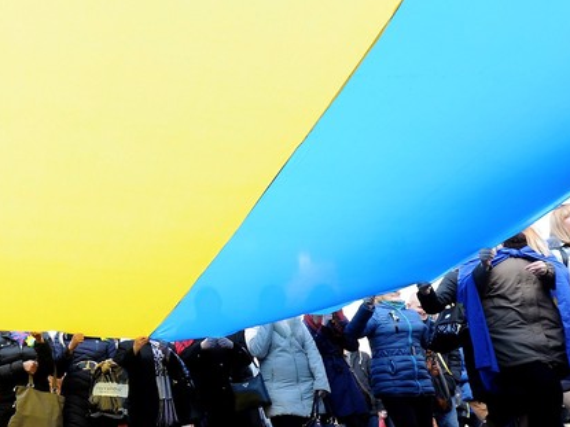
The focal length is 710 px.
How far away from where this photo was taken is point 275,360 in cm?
628

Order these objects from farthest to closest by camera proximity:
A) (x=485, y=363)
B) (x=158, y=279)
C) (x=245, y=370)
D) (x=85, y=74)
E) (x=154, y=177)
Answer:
1. (x=245, y=370)
2. (x=485, y=363)
3. (x=158, y=279)
4. (x=154, y=177)
5. (x=85, y=74)

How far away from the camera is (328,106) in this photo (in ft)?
10.3

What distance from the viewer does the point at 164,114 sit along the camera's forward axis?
9.44 feet

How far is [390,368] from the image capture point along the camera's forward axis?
6.43m

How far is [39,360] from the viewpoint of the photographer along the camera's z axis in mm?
5984

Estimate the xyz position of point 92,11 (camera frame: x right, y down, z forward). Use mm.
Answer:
(-672, -702, 2446)

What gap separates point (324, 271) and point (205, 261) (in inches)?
25.6

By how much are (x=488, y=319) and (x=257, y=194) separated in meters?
2.60

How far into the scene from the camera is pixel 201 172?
319cm

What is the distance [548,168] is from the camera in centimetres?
311

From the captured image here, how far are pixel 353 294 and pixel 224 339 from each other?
7.71 feet

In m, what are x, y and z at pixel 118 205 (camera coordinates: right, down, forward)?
(-0.78, -0.04, 3.24)

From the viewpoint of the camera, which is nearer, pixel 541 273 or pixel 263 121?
pixel 263 121

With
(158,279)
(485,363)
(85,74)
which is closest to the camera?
(85,74)

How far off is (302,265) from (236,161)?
2.60 feet

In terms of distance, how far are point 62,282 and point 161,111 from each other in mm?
1315

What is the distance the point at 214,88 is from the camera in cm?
284

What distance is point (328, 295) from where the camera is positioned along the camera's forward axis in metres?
3.95

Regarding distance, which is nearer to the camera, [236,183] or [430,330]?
[236,183]

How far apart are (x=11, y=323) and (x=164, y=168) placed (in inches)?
61.1

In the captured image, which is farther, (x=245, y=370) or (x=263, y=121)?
(x=245, y=370)

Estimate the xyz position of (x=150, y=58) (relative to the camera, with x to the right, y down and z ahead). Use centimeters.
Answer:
(-51, -58, 265)
